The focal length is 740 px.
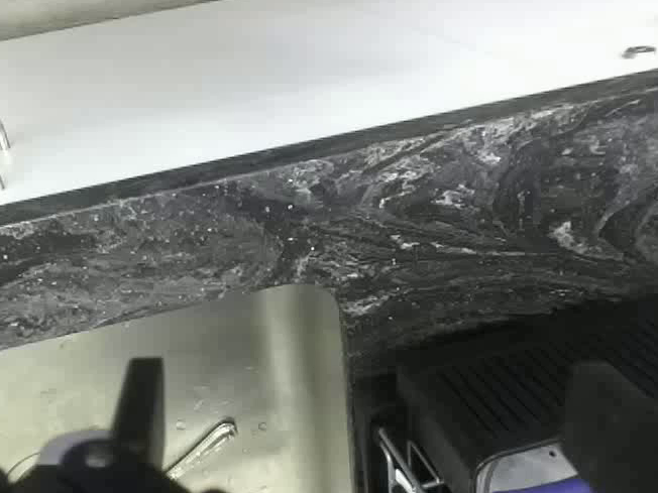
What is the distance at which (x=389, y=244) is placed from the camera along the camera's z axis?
1.732 feet

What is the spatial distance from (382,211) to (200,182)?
12.7 cm

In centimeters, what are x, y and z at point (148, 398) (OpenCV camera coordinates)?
(-3.3, 2.8, 13.3)

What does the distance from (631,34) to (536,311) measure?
0.825ft

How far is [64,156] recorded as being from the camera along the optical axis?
0.56m

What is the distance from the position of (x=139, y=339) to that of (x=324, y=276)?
220 millimetres

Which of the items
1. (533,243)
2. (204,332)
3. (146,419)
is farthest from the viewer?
(204,332)

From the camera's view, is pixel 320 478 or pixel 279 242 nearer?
pixel 279 242

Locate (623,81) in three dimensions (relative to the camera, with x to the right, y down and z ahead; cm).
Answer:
(20.6, -11.6, 56.8)

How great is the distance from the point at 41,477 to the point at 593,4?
77.9cm

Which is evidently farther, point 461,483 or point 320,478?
point 320,478

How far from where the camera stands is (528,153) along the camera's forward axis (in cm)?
53.7

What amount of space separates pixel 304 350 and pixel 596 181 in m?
0.28

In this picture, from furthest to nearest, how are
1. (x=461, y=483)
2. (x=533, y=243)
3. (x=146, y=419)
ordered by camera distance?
(x=533, y=243) > (x=461, y=483) > (x=146, y=419)

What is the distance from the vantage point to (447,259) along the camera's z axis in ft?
1.80

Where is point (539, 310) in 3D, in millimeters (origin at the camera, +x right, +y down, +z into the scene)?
(161, 51, 601)

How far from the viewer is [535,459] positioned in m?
0.45

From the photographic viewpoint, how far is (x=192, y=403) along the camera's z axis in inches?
27.44

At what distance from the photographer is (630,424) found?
0.14 metres

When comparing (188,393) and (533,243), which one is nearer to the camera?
(533,243)

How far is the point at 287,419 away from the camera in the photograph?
0.73 meters

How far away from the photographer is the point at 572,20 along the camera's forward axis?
0.74 meters

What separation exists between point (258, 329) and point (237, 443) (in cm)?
13.4
